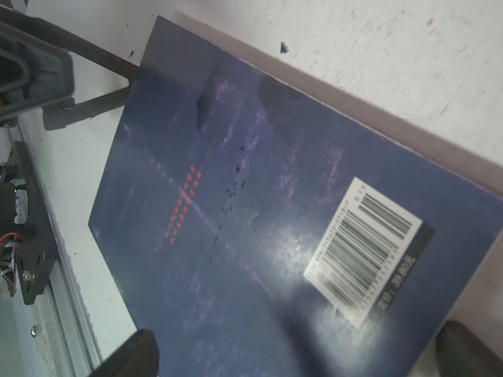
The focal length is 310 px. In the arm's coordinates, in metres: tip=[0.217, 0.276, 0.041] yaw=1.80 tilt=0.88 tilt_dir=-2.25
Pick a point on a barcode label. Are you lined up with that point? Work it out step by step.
Barcode label: pixel (372, 230)
Spot straight below the gripper: (305, 327)
Offset right in the image: about 0.027 m
Offset up in the image: about 0.032 m
Image right, in the arm's axes = (cos(yaw), sin(yaw)) = (cos(1.80), sin(1.80)) = (-0.227, 0.974)
Image up, in the arm's axes = (-sin(yaw), cos(yaw)) = (-0.974, -0.227)
Move = offset right * image right + offset up * image up = 0.027 * (-0.227, 0.974) + 0.032 * (-0.974, -0.227) = (-0.037, 0.019) m
Goal = tip + move = (0.217, 0.276) + (-0.037, 0.019) = (0.180, 0.295) m
Length of the move = sqrt((-0.037)^2 + 0.019^2) = 0.042 m
Lined up (within 0.02 m)? 0.042 >= 0.02, so no
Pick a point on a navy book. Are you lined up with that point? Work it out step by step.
Navy book: pixel (294, 247)
Spot straight below the gripper: (305, 327)
Offset right in the image: about -0.003 m
Offset up in the image: about 0.025 m
Image right, in the arm's axes = (cos(yaw), sin(yaw)) = (cos(1.80), sin(1.80)) = (-0.227, 0.974)
Image up, in the arm's axes = (-sin(yaw), cos(yaw)) = (-0.974, -0.227)
Move = offset right * image right + offset up * image up = -0.003 * (-0.227, 0.974) + 0.025 * (-0.974, -0.227) = (-0.024, -0.009) m
Goal = tip + move = (0.217, 0.276) + (-0.024, -0.009) = (0.193, 0.267) m
Length of the move = sqrt((-0.024)^2 + (-0.009)^2) = 0.026 m
Lined up (within 0.02 m)? 0.026 >= 0.02, so no
